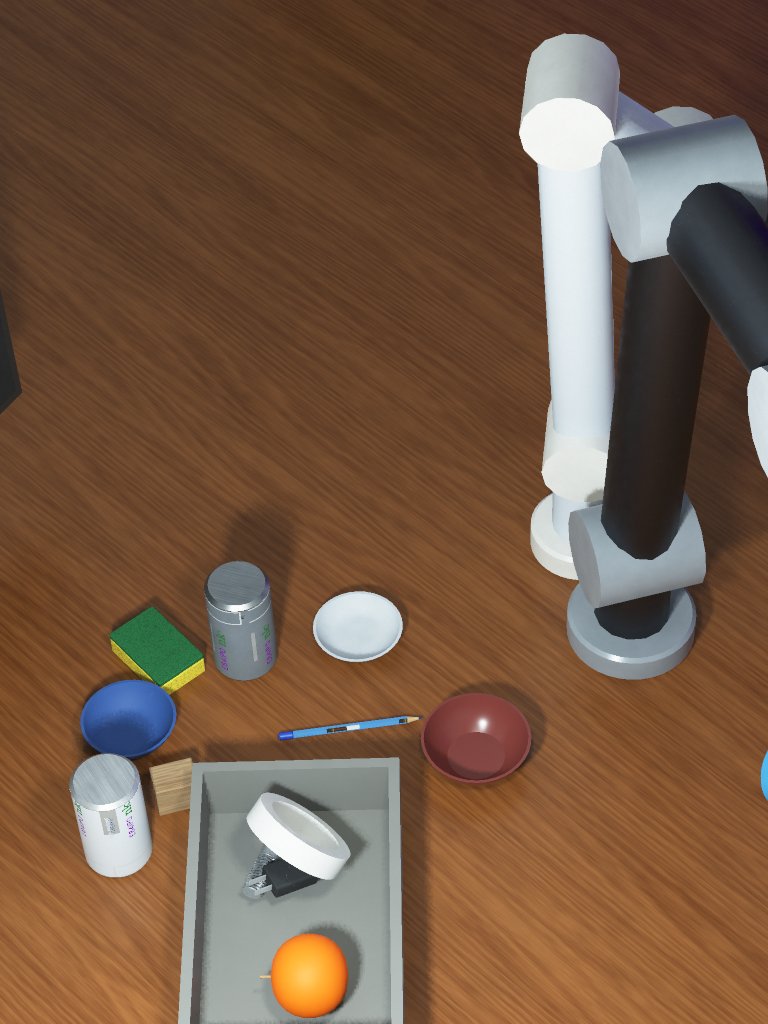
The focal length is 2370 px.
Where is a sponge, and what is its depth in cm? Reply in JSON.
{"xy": [157, 651], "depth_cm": 244.3}
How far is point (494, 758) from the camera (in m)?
2.370
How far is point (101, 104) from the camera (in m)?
3.079
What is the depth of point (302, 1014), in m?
2.150
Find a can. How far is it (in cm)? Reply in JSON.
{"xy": [111, 814], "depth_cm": 221.2}
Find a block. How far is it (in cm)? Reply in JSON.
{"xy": [172, 785], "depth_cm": 231.7}
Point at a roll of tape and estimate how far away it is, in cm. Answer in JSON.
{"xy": [298, 836], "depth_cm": 218.8}
